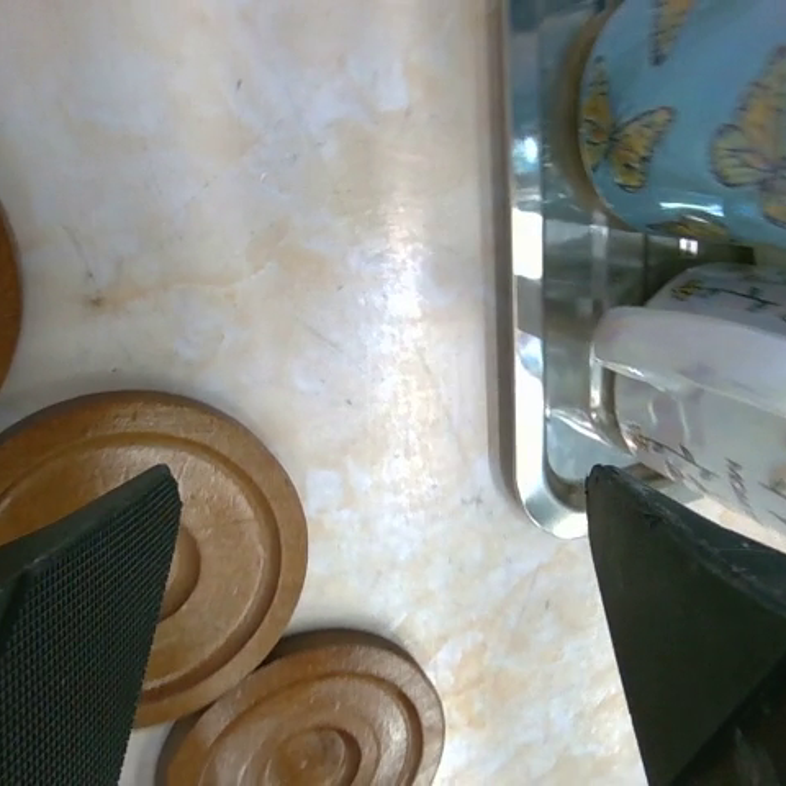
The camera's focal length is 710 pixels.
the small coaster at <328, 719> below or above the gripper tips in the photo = below
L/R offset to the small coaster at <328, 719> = left: 1.9 centimeters
